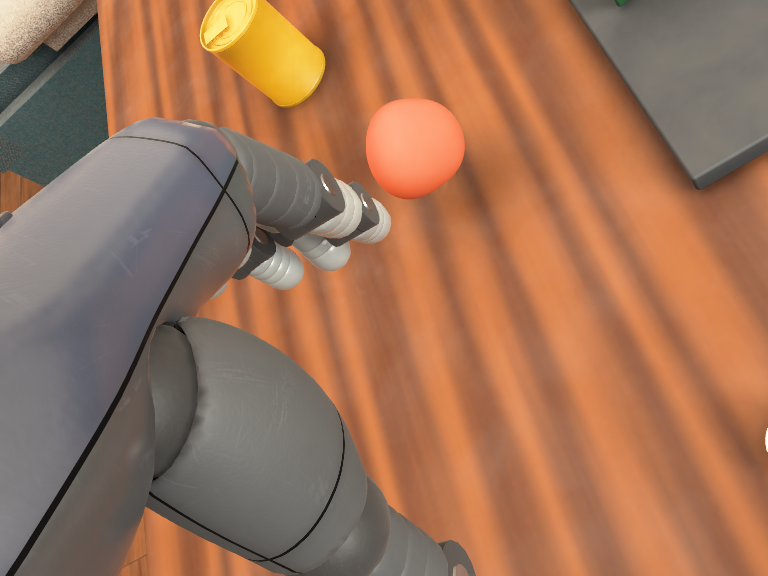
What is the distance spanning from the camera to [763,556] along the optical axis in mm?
313

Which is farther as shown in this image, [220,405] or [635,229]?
[635,229]

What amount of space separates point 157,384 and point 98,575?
0.02 meters

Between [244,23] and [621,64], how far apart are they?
280 mm

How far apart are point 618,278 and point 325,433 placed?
316 mm

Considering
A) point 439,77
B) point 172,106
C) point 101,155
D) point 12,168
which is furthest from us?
point 12,168

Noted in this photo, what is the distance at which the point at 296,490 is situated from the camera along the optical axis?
105mm

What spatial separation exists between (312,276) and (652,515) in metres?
0.28

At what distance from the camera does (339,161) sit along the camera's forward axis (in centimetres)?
54.8

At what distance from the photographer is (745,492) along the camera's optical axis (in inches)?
12.80

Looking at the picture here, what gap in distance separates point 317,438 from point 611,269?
1.053 feet

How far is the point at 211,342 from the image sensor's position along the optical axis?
10.0 cm

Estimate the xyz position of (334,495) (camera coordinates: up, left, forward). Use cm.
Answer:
(-3.3, 0.8, 11.2)

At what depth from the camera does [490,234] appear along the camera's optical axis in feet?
1.47

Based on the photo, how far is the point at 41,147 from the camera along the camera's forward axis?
6.474 ft

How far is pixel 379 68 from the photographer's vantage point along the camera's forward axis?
0.56 m

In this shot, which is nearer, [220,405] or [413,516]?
[220,405]

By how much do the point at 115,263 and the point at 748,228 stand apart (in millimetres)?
348

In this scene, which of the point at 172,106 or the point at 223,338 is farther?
the point at 172,106

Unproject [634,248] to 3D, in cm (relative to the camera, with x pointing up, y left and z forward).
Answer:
(2.2, -13.9, 39.2)

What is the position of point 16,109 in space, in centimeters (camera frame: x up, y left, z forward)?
(46.8, 96.4, 186.0)

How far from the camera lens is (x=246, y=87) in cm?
64.9

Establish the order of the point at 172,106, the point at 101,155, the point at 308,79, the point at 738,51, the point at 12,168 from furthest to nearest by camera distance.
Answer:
the point at 12,168
the point at 172,106
the point at 308,79
the point at 738,51
the point at 101,155
